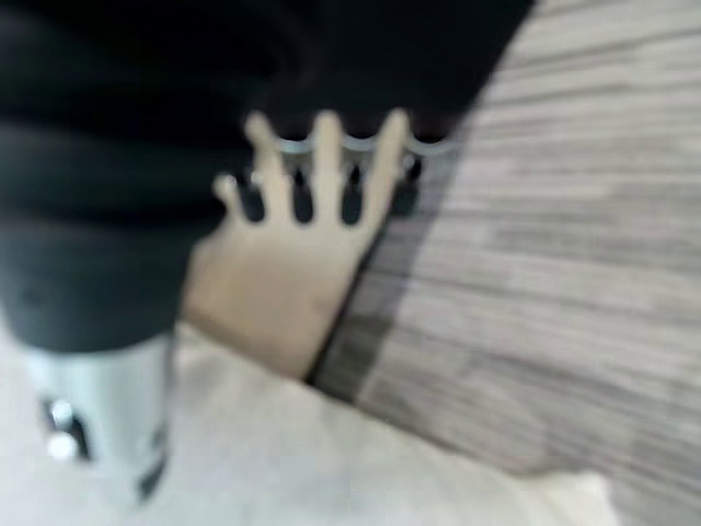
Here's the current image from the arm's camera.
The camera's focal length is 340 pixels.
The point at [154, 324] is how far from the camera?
approximately 9.3 cm

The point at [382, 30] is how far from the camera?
approximately 6.3 cm

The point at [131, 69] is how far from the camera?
approximately 5.1 cm

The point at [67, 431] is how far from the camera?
approximately 10.5 cm

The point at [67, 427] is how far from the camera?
approximately 10.4 cm

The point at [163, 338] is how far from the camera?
approximately 9.8 cm

